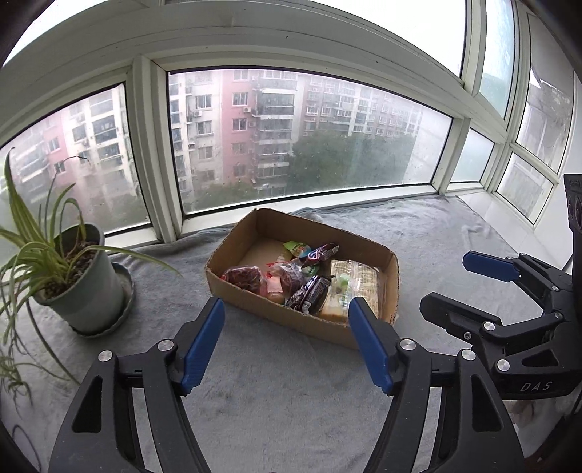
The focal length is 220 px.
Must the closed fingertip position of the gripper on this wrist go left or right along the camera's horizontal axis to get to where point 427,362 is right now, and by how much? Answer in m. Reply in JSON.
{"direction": "right", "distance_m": 0.051}

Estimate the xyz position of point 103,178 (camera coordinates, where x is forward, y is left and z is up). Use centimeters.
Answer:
(28.8, 32.6, 11.4)

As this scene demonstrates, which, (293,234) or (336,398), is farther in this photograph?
(293,234)

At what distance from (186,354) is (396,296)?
10.86 inches

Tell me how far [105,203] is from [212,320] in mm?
396

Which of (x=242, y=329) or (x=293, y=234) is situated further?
(x=293, y=234)

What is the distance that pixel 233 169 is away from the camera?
0.404 m

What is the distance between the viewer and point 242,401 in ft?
0.689

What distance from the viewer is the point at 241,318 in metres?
0.298

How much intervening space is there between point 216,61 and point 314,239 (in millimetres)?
338

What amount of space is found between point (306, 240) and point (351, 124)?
28.3 cm

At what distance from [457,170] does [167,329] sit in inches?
45.44

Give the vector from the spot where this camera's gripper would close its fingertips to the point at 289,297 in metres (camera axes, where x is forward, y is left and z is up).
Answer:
(0.184, -0.004, -0.044)

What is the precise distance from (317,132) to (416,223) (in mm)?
349

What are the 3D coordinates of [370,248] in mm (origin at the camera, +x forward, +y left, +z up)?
(359, -141, -11)

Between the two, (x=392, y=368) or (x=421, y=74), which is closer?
(x=392, y=368)

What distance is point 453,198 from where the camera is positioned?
0.711 meters

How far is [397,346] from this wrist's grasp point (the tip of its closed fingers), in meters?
0.073

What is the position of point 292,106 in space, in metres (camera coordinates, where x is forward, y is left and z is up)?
(0.363, -0.010, 0.253)

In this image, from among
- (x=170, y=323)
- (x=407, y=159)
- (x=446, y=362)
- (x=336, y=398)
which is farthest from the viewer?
(x=407, y=159)

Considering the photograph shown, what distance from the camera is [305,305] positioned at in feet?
0.933

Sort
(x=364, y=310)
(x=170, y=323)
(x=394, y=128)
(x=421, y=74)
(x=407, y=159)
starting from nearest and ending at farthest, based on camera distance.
(x=364, y=310) → (x=170, y=323) → (x=421, y=74) → (x=394, y=128) → (x=407, y=159)

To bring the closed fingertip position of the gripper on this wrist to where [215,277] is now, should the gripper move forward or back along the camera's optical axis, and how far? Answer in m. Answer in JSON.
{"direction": "forward", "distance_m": 0.139}

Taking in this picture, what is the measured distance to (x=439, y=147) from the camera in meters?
0.603

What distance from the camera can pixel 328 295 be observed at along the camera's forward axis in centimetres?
29.3

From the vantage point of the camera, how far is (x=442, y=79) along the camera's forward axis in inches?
13.26

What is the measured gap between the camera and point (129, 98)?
202 millimetres
